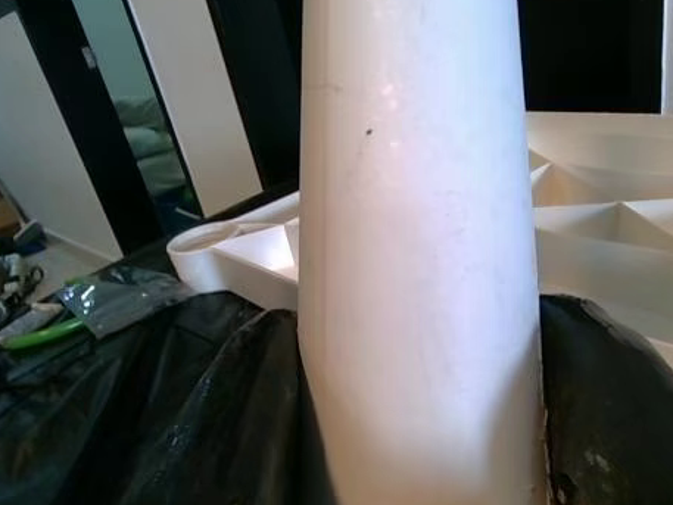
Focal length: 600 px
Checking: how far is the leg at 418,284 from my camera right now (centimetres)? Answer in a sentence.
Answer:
The depth is 7.1 centimetres.
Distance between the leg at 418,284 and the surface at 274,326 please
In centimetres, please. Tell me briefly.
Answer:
2.2 centimetres or so.
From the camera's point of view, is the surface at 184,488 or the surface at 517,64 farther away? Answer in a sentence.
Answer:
That's the surface at 517,64.
